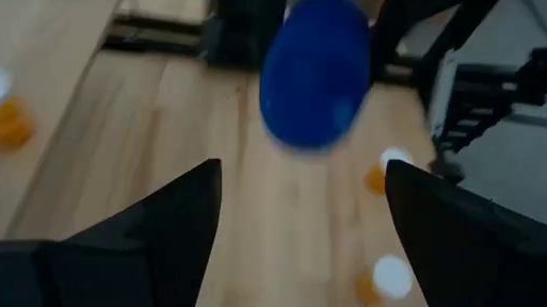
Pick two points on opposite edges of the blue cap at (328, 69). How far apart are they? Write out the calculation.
Real span ≈ 4.2 cm
Opposite edges: (263, 68), (369, 70)
Span in pixels = √((369 − 263)² + (70 − 68)²) = 106 px
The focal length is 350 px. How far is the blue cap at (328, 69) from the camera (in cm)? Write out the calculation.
Depth = focal length × real span ÷ span in pixels = 350 × 4.2 ÷ 106 = 13.9 cm
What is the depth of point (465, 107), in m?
0.71
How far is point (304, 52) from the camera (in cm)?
13.1
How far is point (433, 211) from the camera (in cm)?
8.1
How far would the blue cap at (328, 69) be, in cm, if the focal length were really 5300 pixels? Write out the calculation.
Depth = focal length × real span ÷ span in pixels = 5300 × 4.2 ÷ 106 = 210.0 cm
